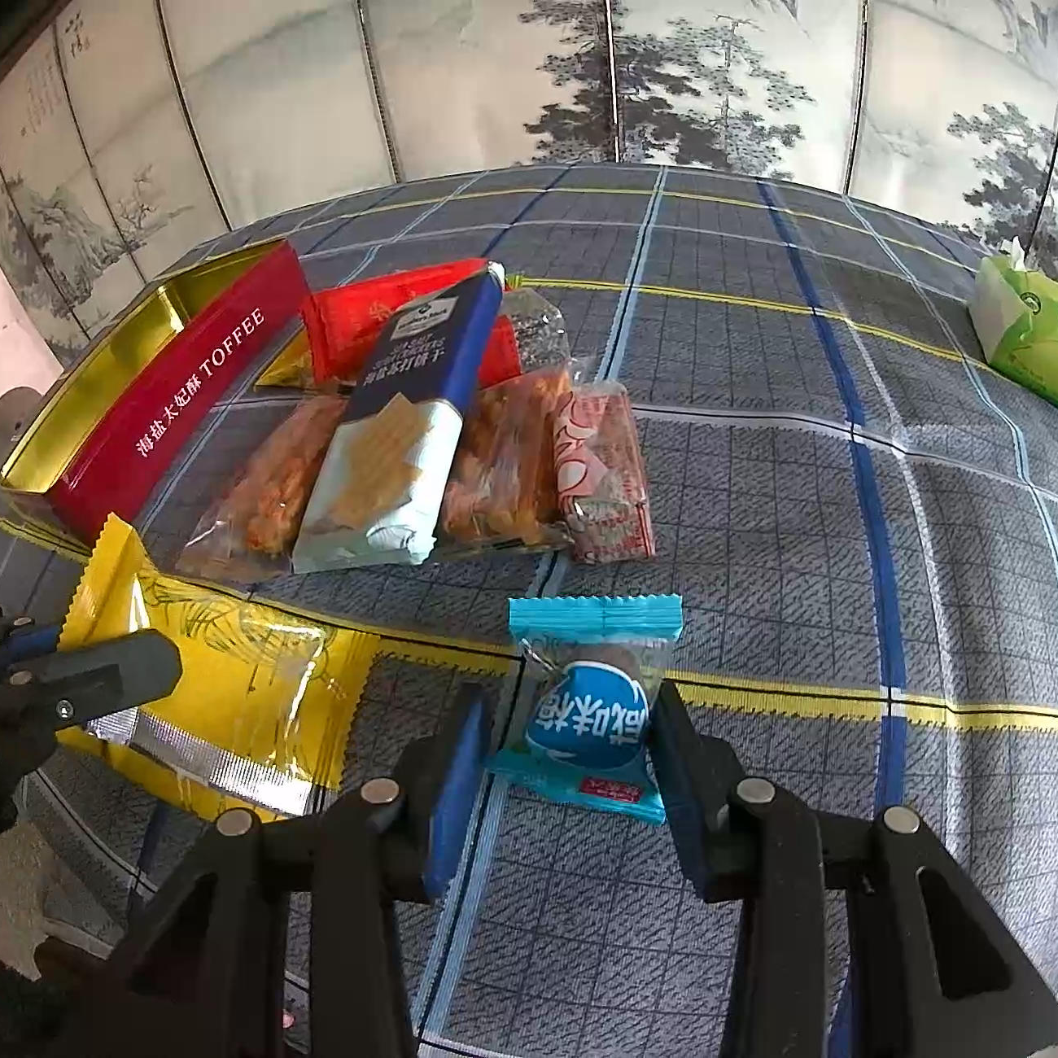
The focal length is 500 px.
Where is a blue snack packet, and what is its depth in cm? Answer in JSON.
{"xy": [604, 652], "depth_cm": 11.4}
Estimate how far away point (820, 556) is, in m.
0.145
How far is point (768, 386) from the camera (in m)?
0.191
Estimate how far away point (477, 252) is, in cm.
29.2
